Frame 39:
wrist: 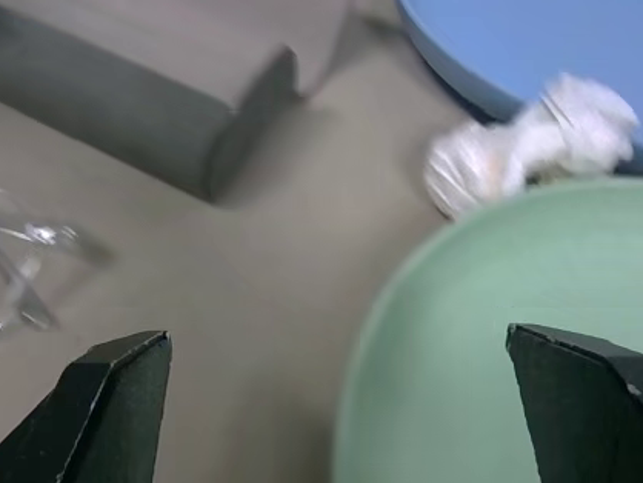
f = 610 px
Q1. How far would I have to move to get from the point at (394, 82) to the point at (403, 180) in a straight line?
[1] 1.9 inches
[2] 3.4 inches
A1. [1]

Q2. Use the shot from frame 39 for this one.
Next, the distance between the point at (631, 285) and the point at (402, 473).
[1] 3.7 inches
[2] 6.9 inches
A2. [1]

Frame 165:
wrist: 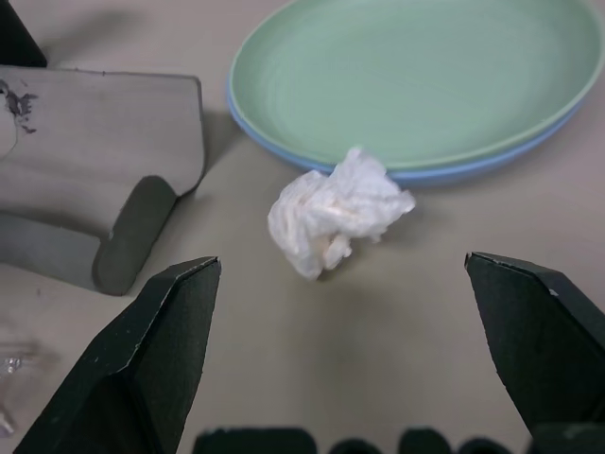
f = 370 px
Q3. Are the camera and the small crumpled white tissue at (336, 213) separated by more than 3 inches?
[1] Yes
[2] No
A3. [1]

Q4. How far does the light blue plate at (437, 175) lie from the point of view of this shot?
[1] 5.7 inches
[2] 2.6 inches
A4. [1]

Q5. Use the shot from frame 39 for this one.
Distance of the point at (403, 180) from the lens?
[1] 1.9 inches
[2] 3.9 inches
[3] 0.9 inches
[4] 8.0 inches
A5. [4]

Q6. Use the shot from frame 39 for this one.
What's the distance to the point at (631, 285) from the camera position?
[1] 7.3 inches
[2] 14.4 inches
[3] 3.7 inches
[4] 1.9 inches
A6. [1]

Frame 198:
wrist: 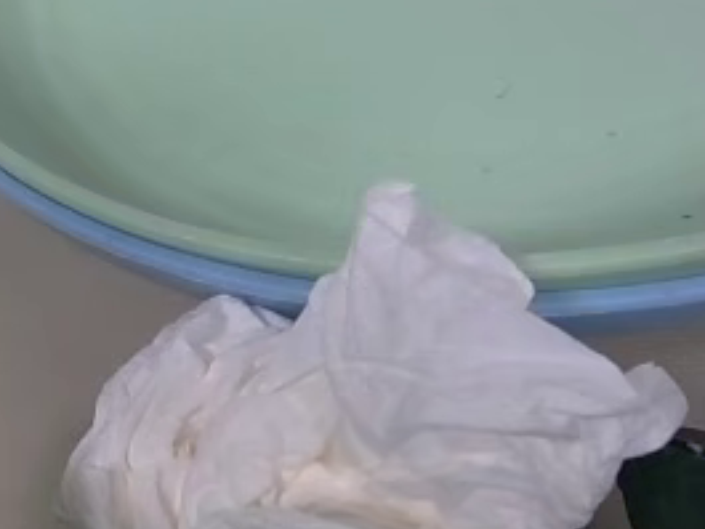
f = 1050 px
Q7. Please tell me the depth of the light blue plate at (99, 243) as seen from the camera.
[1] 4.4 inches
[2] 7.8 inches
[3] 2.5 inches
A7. [1]

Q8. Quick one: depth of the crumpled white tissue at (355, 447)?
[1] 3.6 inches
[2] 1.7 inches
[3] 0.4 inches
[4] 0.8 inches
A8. [1]

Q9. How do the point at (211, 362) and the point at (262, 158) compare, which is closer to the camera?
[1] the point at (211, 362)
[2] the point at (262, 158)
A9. [1]

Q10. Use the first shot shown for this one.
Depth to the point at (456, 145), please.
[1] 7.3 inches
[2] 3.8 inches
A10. [1]

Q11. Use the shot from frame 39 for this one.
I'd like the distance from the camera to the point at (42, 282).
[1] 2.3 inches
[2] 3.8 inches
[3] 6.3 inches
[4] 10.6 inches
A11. [3]

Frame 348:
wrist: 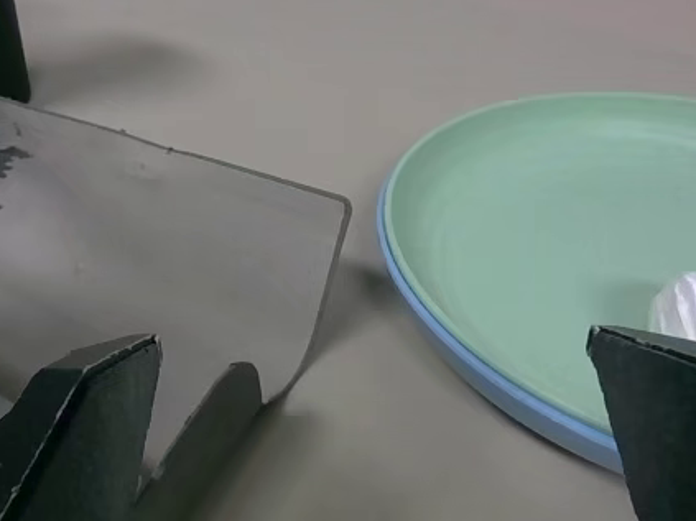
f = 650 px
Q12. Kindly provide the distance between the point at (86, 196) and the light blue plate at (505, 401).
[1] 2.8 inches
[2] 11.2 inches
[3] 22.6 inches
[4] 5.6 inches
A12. [4]

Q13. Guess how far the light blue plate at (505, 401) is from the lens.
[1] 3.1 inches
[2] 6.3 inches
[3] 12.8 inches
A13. [2]

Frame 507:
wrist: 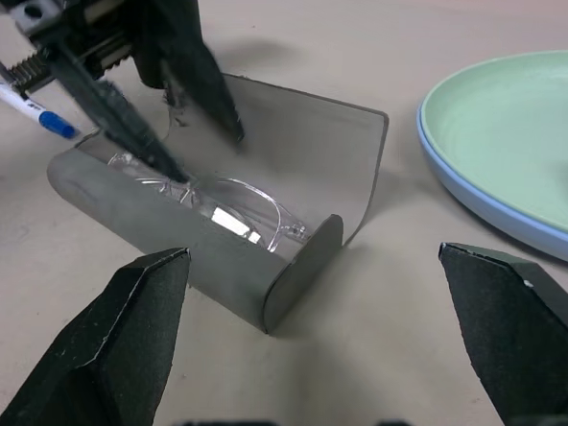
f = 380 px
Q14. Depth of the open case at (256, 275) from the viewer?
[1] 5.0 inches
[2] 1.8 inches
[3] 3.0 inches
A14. [1]

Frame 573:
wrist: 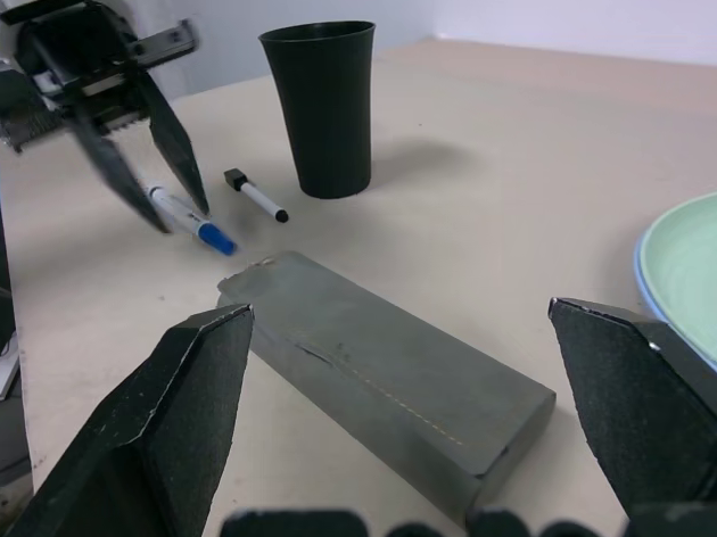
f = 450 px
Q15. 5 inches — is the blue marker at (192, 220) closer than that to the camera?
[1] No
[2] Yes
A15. [1]

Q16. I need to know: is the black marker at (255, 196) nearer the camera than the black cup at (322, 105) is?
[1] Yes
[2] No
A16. [2]

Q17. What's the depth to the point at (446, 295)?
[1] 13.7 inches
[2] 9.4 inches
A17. [2]

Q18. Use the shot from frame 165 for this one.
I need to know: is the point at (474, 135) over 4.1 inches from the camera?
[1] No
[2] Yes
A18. [2]

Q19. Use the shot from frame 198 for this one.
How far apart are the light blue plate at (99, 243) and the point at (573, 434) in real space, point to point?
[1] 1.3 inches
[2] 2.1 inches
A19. [2]

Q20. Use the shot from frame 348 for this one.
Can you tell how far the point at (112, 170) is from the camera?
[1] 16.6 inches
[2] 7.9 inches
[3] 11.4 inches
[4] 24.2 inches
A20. [2]

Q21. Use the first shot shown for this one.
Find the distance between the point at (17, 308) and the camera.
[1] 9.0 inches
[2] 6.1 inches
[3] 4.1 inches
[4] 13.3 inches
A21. [2]

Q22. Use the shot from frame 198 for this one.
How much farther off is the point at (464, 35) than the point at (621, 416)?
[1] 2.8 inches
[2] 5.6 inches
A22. [1]

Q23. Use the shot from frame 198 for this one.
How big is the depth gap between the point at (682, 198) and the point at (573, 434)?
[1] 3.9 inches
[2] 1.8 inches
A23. [2]

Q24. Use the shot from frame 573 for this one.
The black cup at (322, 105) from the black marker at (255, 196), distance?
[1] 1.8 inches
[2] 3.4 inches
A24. [2]

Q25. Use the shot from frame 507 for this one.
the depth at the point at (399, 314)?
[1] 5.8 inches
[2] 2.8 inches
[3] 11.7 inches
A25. [1]

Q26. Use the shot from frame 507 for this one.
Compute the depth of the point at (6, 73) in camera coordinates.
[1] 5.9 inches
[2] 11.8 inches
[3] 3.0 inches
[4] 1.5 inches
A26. [1]

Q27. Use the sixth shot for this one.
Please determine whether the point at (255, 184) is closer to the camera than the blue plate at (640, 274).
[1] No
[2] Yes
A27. [1]

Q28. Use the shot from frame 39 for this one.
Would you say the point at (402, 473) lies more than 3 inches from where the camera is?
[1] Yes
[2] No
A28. [1]

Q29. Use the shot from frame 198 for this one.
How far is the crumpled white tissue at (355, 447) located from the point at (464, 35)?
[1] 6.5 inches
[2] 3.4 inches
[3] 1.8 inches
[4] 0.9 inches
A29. [2]

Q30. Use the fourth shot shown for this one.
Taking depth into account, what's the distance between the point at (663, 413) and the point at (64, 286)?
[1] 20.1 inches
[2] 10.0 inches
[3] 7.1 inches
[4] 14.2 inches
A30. [3]

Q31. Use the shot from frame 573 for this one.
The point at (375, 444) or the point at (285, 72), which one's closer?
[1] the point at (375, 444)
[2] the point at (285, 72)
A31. [1]

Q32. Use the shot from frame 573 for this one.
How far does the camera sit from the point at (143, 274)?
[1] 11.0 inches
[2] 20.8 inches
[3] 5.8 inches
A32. [1]

